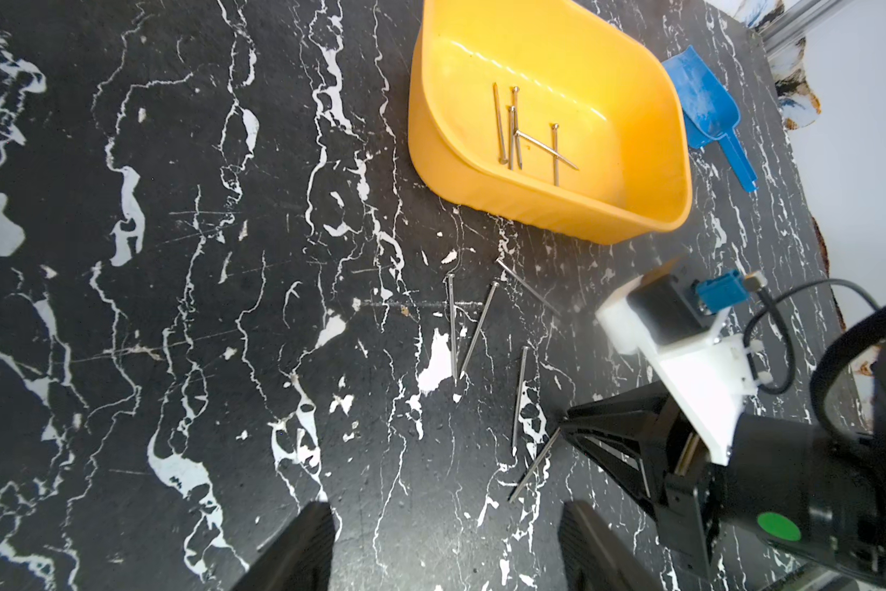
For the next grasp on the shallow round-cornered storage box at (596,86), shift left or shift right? right
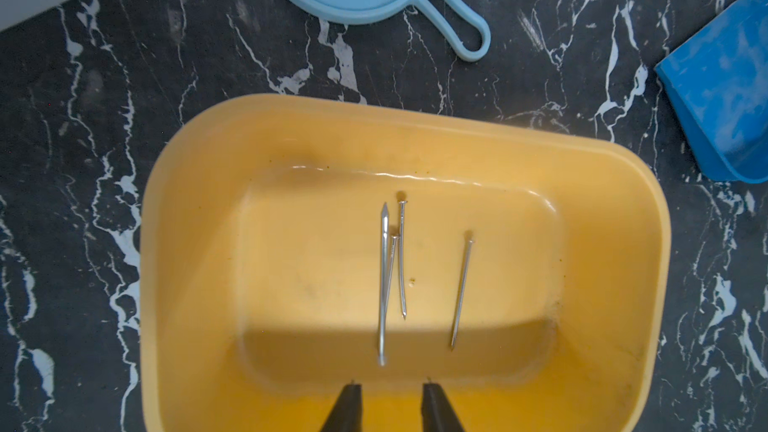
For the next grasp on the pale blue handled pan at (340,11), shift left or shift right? left
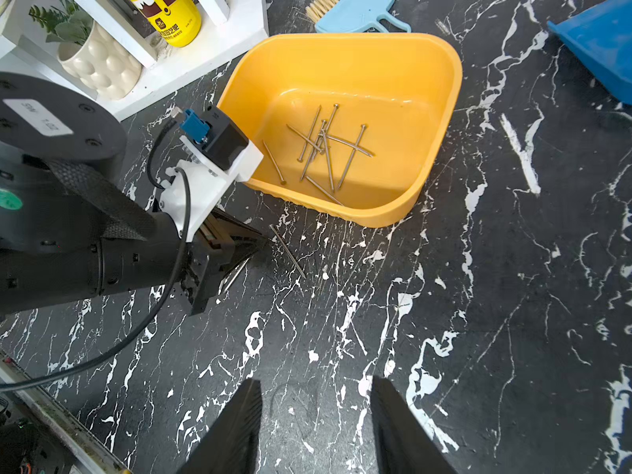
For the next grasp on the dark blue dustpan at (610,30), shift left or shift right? right
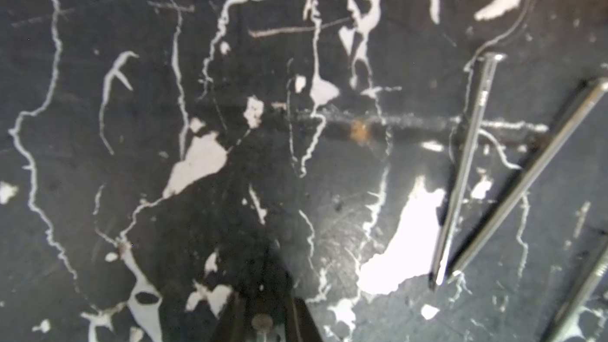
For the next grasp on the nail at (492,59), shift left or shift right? right
